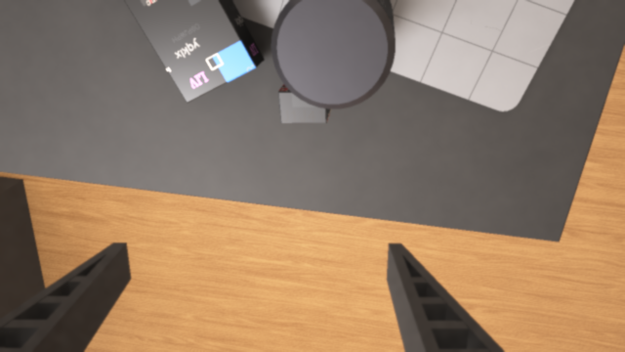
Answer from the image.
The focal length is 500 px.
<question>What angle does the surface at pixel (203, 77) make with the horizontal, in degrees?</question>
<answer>approximately 0 deg</answer>
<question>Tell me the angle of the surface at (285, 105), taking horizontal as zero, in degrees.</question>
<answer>approximately 1 deg</answer>
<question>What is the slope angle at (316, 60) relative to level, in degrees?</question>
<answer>approximately 0 deg</answer>
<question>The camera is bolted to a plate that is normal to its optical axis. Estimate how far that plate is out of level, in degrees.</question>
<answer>approximately 26 deg</answer>
